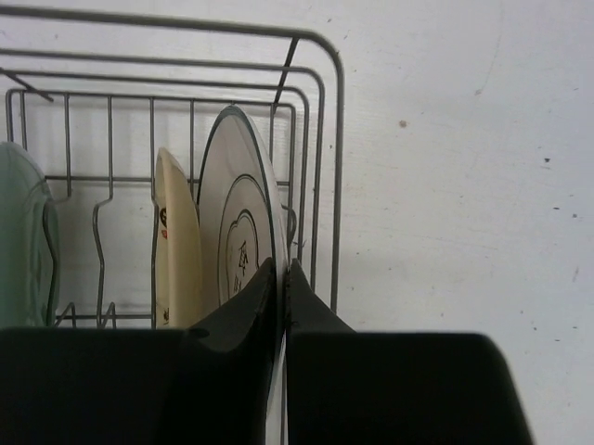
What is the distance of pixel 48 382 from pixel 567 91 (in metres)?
0.418

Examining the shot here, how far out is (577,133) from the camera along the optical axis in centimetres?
33.1

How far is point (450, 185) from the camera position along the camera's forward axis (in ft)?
1.062

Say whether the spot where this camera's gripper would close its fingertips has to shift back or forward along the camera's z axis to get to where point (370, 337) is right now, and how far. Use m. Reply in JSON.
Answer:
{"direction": "back", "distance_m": 0.115}

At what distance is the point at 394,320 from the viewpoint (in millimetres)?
336

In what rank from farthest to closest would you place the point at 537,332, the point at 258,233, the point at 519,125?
1. the point at 537,332
2. the point at 519,125
3. the point at 258,233

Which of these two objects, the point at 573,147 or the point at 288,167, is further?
the point at 573,147

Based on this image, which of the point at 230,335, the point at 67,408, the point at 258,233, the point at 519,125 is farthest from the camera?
the point at 519,125

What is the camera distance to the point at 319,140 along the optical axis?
307 millimetres

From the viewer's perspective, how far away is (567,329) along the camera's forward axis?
0.357 metres

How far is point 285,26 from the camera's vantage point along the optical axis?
291 mm

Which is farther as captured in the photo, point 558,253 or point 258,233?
point 558,253

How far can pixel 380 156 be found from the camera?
0.314m

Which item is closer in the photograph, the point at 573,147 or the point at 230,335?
the point at 230,335

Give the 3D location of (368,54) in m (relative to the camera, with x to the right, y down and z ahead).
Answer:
(0.059, -0.145, 0.302)

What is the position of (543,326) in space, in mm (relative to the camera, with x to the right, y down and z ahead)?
(243, 97, 354)

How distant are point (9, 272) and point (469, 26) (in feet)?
1.222

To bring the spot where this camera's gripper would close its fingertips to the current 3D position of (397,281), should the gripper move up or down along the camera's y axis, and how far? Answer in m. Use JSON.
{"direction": "down", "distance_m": 0.032}

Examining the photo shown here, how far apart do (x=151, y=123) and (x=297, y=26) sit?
5.57 inches

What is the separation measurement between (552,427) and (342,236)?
1.001 ft

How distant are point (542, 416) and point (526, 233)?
0.641 ft

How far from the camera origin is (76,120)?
285 millimetres

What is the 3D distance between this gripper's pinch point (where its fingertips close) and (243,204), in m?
0.053

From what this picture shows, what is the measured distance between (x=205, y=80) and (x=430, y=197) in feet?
0.707

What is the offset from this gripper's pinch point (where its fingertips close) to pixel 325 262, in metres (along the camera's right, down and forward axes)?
(0.031, 0.014, 0.173)

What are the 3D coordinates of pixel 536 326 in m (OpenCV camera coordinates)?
(0.236, 0.097, 0.353)

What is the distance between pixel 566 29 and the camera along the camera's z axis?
317 mm
